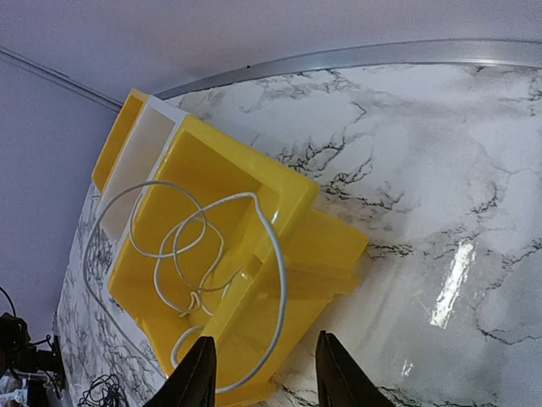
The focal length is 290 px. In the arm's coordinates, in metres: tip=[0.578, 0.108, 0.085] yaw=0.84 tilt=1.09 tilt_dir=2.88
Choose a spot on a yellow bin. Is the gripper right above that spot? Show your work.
Yellow bin: at (209, 164)
Where the gripper would land: (351, 340)
Gap right in the picture ~ -0.065 m
Gap up in the picture ~ 0.113 m
Picture right, in the arm's axes = (cos(yaw), sin(yaw)) = (cos(0.84), sin(0.84)) = (0.667, 0.745)
Picture up, in the arm's axes = (-sin(yaw), cos(yaw)) = (-0.745, 0.667)
Move = gap right * picture right + gap up * picture up = -0.065 * (0.667, 0.745) + 0.113 * (-0.745, 0.667) = (-0.128, 0.027) m
Goal = tip + move = (0.578, 0.108) + (-0.128, 0.027) = (0.450, 0.135) m
Length of the move = sqrt((-0.128)**2 + 0.027**2) = 0.131 m
Lined up (within 0.02 m)? 0.131 >= 0.02, so no
